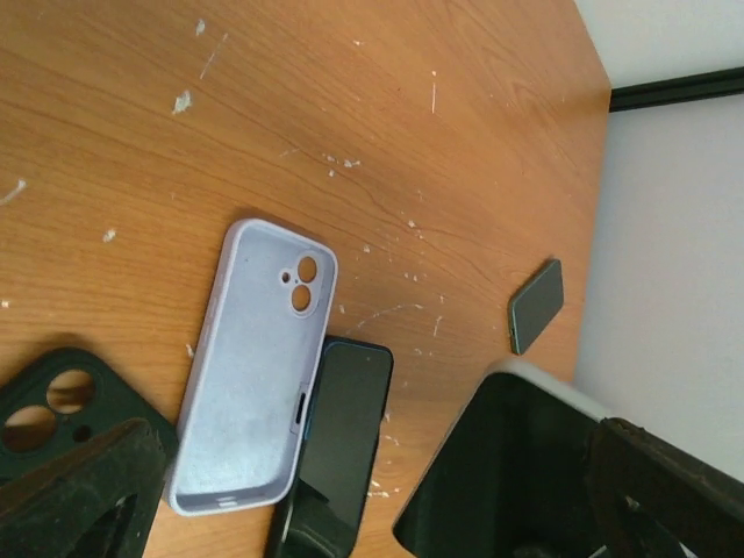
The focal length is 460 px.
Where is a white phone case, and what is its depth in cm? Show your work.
Position in the image: (241, 421)
Endpoints: (223, 510), (283, 229)
Size in pixels = √((283 - 223)² + (510 - 229)²) = 287 px
Actual size ≈ 15.1 cm
Distance from the camera = focal length · actual size / size in pixels = 460 · 15.1 / 287 = 24.2 cm
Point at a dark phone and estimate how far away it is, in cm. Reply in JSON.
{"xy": [536, 302], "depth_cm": 55.0}
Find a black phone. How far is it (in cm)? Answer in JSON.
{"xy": [316, 522], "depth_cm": 28.6}
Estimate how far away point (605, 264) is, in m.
0.751
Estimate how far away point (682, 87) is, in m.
0.719
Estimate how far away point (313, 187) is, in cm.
27.7
